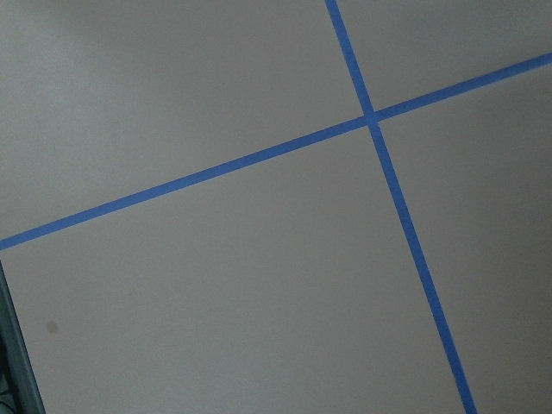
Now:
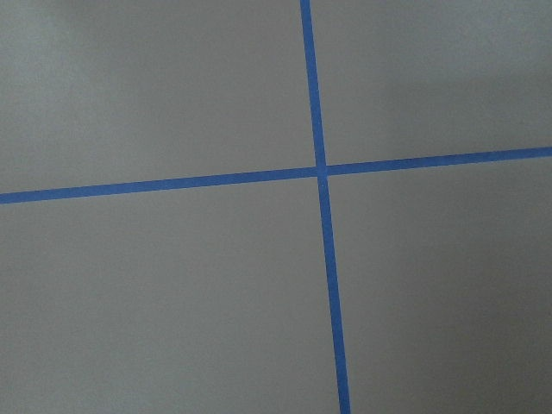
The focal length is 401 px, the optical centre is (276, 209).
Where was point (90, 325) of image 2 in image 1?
[181, 322]
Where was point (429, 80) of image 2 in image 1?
out of view
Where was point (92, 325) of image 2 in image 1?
[183, 322]
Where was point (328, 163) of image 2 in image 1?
[375, 109]
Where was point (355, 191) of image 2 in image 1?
[411, 131]
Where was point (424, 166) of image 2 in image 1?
[477, 87]
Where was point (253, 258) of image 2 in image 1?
[322, 222]
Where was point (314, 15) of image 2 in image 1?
out of view
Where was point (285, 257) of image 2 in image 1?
[354, 214]
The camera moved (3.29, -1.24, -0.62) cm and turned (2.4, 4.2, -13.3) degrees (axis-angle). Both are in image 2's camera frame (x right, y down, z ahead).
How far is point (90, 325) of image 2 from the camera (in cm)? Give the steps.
In image 1: (181, 322)
Lens distortion: small
With the camera's turn undone = (181, 322) rotated by (-2.4, -4.2, 13.3) degrees = (122, 314)
Shift in x = 122 − 90 = 32 px
Pixels from centre = 122 − 276 = -154 px
Depth = (focal length × move right − pixels from centre × move ahead) ÷ shift = (401 × 3.29 − (-154) × (-0.62)) ÷ 32 = (1319.29 − 95.48) ÷ 32 = 1223.81 ÷ 32 = 38.2 cm
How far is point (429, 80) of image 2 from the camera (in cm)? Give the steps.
In image 1: out of view, so can't triangulate
Depth ≈ 40.3 cm
